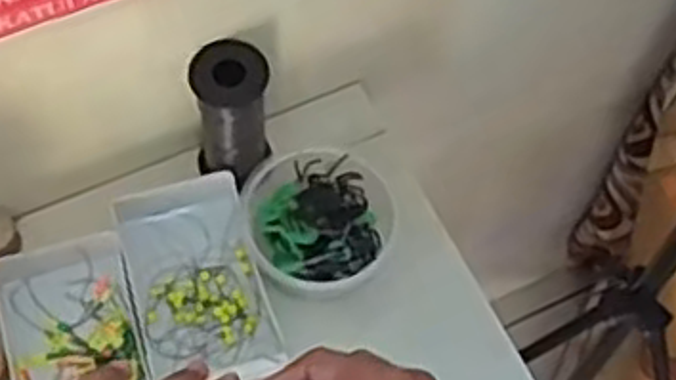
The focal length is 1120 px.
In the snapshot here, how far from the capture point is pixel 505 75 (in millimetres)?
1037

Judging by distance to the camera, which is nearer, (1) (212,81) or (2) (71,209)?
(1) (212,81)

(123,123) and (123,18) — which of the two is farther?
(123,123)

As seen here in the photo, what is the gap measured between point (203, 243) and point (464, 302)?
0.177 metres

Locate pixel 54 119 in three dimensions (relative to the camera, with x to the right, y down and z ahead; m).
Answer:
(-0.175, -0.044, 0.689)

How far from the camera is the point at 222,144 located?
2.405 ft

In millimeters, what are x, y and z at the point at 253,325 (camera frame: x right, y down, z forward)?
(-55, 87, 724)

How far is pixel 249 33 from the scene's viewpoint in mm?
707

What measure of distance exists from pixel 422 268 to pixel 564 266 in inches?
30.98

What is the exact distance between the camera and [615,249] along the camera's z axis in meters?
1.279

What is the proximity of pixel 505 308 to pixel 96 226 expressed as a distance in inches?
31.37

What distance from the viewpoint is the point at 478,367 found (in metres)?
0.714

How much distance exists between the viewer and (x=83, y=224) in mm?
753

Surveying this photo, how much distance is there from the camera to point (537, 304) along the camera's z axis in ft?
4.870

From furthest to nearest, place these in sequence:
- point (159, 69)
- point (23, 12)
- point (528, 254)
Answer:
1. point (528, 254)
2. point (159, 69)
3. point (23, 12)

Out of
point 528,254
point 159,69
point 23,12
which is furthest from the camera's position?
point 528,254

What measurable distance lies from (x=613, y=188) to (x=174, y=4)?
2.283 ft

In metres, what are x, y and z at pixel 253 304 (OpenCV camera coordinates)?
(-0.055, 0.074, 0.731)

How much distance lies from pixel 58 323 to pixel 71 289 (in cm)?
2.7

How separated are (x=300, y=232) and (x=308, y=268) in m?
0.024

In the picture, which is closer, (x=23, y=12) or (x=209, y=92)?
(x=23, y=12)

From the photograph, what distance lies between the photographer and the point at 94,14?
1.989 feet

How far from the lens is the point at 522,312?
4.840ft
